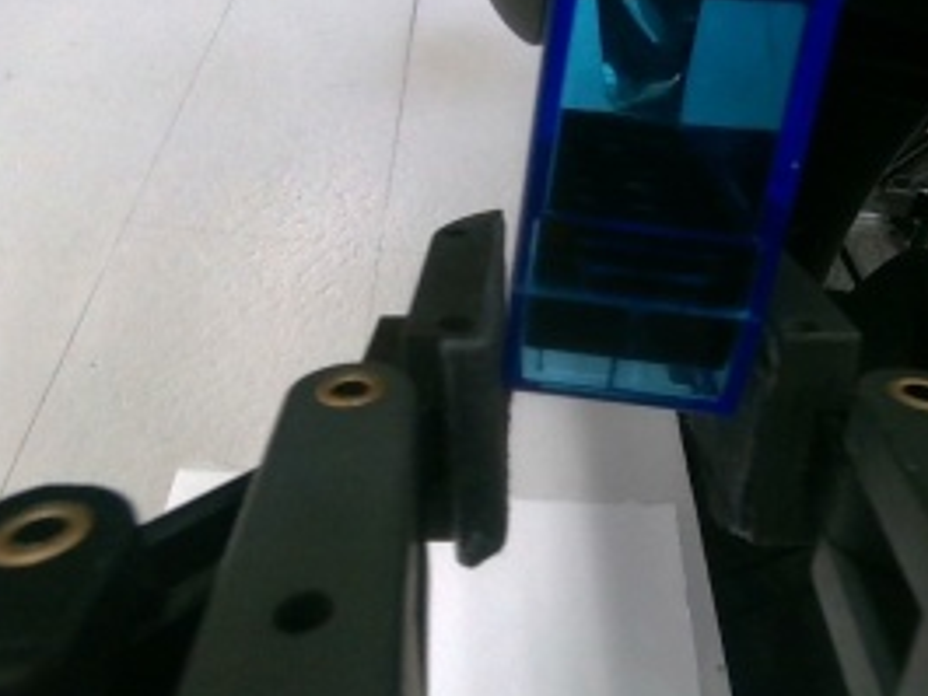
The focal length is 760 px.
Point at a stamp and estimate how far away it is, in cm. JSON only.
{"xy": [642, 281], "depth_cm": 8.4}
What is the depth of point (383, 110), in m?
0.35
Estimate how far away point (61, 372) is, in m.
0.23
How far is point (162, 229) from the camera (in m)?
0.28
